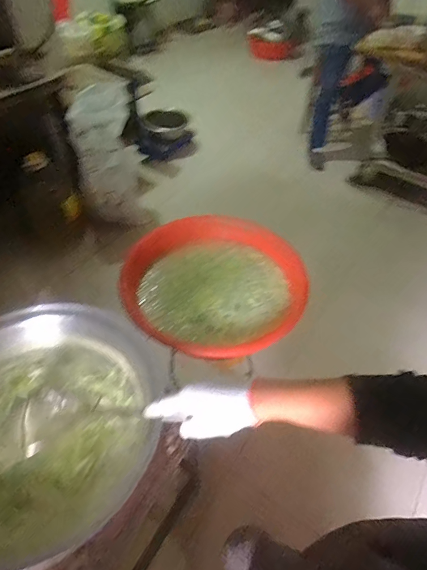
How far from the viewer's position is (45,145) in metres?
1.89

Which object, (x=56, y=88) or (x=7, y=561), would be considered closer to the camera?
(x=7, y=561)

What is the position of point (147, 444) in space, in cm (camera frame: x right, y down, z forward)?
(-12.1, 29.2, 67.9)

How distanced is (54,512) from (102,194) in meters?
1.81

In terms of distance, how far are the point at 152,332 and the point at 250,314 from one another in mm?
320

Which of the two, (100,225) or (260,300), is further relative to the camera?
(100,225)

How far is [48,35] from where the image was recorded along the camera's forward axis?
196.9cm

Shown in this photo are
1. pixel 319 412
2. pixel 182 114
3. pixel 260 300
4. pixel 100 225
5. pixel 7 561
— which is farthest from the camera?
pixel 182 114

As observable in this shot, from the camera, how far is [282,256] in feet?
4.10

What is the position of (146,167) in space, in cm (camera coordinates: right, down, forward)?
(-46.5, -81.0, 256.6)

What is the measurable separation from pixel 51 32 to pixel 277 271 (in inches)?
72.43

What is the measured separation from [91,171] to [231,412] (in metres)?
1.89

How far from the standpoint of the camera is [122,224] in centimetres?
224.1

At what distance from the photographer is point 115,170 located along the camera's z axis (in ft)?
6.90

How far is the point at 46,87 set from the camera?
5.814 feet

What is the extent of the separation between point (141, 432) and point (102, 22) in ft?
8.65

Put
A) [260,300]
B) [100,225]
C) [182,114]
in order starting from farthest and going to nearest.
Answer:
1. [182,114]
2. [100,225]
3. [260,300]

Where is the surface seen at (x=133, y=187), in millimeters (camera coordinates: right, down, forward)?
(-476, -581, 2217)

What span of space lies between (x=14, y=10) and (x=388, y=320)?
2382mm

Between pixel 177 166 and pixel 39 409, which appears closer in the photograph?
pixel 39 409

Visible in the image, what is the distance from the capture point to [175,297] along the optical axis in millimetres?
1142

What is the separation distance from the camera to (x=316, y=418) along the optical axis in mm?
451

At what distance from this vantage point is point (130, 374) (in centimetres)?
73.3
